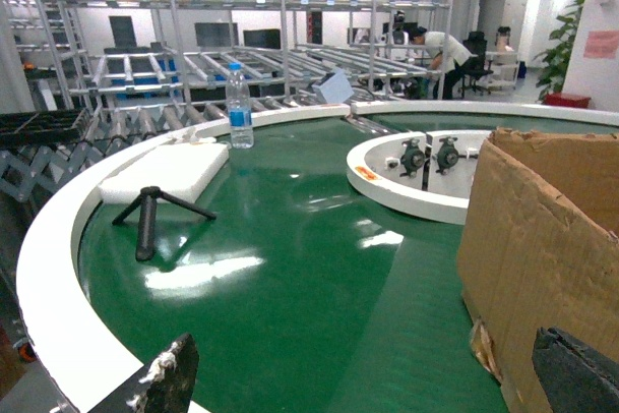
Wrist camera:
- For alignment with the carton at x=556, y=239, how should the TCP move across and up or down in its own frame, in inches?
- You'd move 5.5 in to the right and 2.4 in down.
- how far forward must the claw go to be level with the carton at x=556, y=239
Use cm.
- Close to 16.4 cm.
